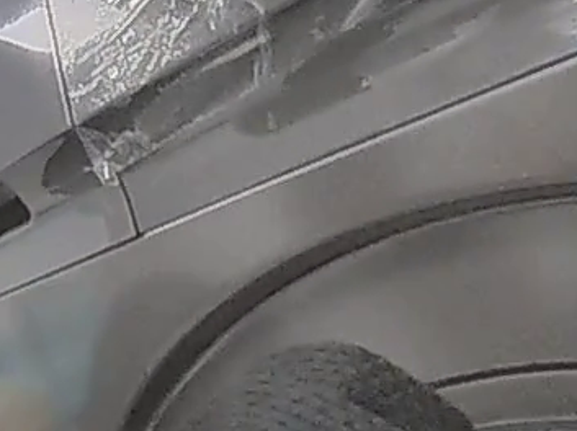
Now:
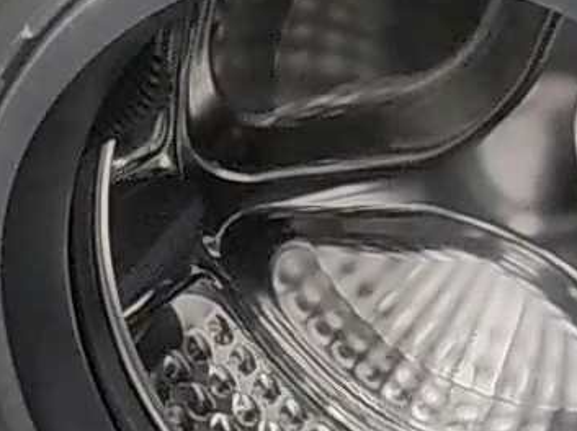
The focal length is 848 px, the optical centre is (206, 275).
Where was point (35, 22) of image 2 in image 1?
out of view
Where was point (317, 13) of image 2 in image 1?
hidden
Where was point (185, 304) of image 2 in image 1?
out of view
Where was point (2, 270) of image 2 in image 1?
out of view
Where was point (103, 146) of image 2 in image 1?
out of view
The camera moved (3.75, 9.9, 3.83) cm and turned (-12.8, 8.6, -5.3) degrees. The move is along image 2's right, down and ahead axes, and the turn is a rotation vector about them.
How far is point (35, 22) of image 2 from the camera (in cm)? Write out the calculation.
In image 1: out of view, so can't triangulate
Depth by eye ≈ 25.7 cm
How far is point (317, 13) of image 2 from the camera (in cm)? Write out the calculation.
In image 1: hidden, so can't triangulate
Depth by eye ≈ 54.3 cm
